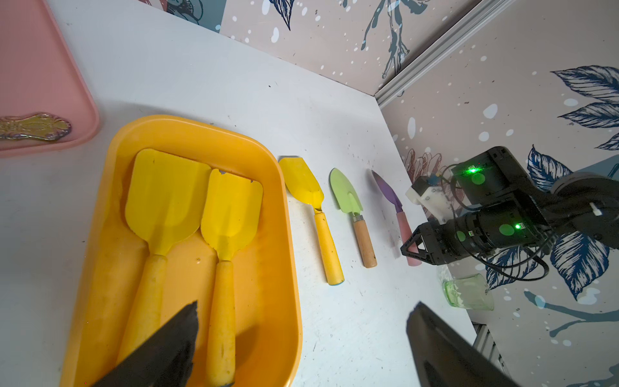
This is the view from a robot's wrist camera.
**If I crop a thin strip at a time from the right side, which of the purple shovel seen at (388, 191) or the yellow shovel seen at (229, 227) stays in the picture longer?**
The yellow shovel

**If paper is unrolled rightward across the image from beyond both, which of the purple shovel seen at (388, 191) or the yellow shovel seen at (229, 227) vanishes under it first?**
The yellow shovel

